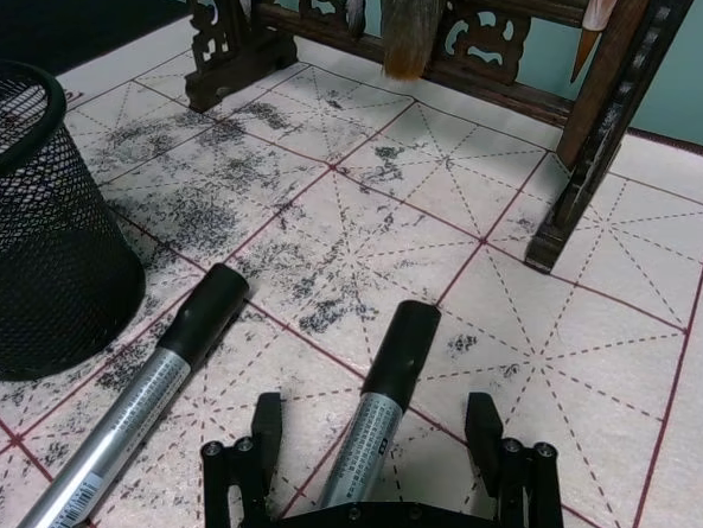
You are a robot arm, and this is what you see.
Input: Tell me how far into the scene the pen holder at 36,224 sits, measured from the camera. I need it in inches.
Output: 6.2
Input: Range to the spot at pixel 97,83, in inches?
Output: 14.0
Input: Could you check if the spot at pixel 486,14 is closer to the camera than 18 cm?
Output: No
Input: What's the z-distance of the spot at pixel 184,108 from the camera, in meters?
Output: 0.333
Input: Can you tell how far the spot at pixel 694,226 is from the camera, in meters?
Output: 0.251
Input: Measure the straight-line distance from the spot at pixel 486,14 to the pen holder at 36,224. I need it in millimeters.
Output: 219
